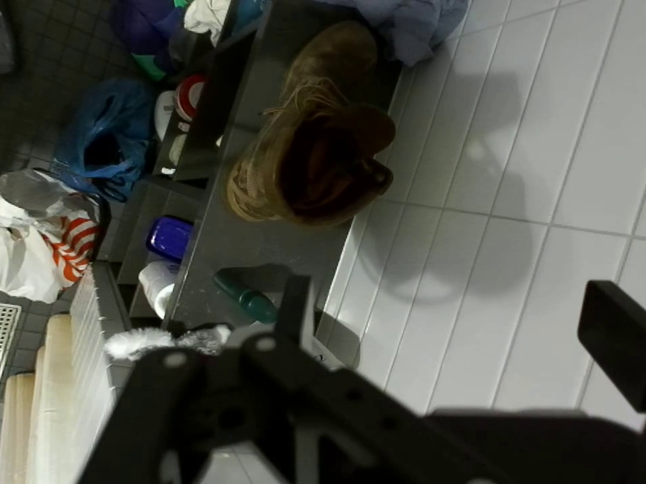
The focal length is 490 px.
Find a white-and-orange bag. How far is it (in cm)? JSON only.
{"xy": [36, 220], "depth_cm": 104.0}
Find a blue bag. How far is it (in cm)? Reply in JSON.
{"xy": [89, 145], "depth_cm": 113.1}
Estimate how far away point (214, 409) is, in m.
0.109
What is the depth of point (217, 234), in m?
0.624
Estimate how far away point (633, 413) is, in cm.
34.0
